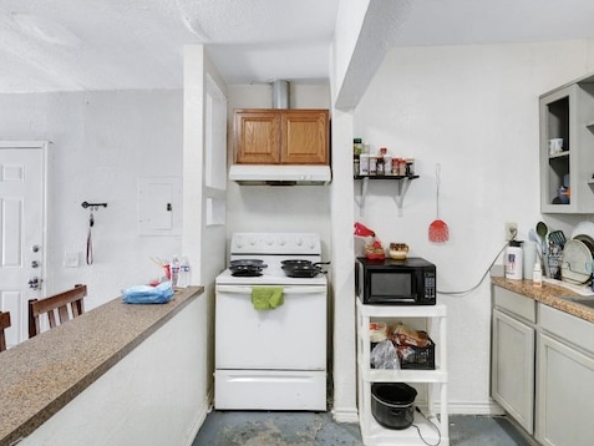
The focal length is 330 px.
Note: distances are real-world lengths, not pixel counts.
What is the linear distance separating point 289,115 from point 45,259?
2.45 metres

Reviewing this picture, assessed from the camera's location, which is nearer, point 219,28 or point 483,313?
point 219,28

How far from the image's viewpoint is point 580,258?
2.14 metres

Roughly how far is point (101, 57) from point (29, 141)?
117cm

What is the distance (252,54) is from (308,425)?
253 cm

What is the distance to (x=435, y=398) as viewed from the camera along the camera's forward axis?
2334 millimetres

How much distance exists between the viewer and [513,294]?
2202 mm

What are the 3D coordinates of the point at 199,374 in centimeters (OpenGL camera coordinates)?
(-63, -97, -215)

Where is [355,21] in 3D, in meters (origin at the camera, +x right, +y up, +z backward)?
(0.24, 0.85, -1.37)

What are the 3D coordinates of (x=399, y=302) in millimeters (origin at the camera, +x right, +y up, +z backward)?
(622, -481, -2096)

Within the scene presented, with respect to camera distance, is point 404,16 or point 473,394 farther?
point 473,394

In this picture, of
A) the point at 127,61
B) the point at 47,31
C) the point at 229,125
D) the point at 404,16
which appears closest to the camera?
the point at 404,16

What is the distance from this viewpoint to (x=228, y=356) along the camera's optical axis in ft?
7.41

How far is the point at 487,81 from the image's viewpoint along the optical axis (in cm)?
242

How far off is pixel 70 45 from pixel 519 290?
3273mm

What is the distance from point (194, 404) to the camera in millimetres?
2054

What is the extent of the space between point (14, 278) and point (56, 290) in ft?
1.20

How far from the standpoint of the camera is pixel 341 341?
227cm

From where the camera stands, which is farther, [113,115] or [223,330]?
[113,115]

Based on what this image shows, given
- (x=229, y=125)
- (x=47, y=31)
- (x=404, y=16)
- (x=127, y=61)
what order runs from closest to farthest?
(x=404, y=16) < (x=47, y=31) < (x=127, y=61) < (x=229, y=125)

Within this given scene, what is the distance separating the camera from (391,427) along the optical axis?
2.10 metres

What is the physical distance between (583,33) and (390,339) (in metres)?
2.43

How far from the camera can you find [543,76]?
239 centimetres
